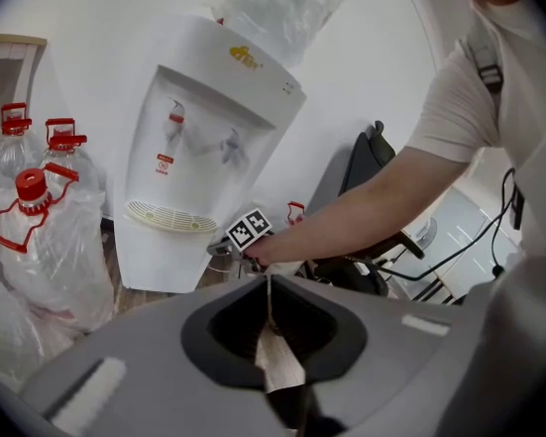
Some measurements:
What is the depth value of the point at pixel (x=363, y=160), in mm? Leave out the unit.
668
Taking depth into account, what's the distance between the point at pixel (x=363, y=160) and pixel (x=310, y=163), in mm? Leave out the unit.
275
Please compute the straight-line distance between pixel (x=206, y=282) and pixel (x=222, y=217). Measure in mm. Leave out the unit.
504
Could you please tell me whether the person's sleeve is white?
Yes, it is white.
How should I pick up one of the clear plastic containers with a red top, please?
Please lift it by its red handle and keep it upright.
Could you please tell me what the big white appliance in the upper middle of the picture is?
It is a water dispenser.
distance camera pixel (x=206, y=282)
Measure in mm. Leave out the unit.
699
